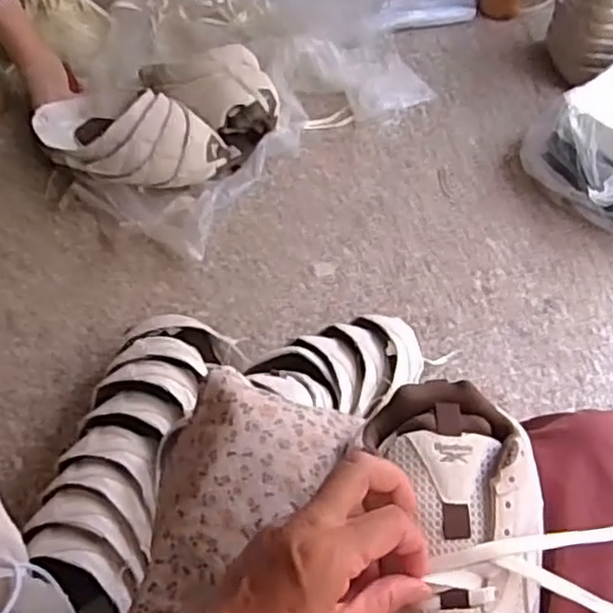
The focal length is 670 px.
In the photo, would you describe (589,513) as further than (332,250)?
No

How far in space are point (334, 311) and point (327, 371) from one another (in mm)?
223

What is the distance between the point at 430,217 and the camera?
113.2 cm

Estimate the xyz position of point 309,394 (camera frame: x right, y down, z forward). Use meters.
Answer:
(0.006, 0.102, 0.771)

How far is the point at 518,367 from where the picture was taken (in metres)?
0.935

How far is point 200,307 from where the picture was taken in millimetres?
1038

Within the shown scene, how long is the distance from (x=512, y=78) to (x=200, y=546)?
1.254 metres

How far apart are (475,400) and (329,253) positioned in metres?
0.693

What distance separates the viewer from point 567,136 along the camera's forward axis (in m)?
1.050

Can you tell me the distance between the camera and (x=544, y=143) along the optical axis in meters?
1.109

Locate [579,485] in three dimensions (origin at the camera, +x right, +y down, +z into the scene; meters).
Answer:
(0.172, 0.114, 0.394)

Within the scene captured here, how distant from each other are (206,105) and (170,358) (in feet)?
1.674

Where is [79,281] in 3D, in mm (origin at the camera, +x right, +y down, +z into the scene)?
(-334, -35, 1079)

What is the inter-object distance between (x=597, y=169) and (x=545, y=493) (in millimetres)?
788

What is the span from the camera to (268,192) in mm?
1178

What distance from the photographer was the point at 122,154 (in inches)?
43.29

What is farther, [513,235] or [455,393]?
[513,235]

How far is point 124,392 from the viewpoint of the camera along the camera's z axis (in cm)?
81.5

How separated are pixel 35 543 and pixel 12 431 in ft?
0.846

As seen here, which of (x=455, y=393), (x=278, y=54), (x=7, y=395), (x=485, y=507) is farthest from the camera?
(x=278, y=54)

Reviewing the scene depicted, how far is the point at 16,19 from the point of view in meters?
1.191

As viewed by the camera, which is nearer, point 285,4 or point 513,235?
point 513,235

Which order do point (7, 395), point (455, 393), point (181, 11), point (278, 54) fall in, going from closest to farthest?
point (455, 393) < point (7, 395) < point (278, 54) < point (181, 11)
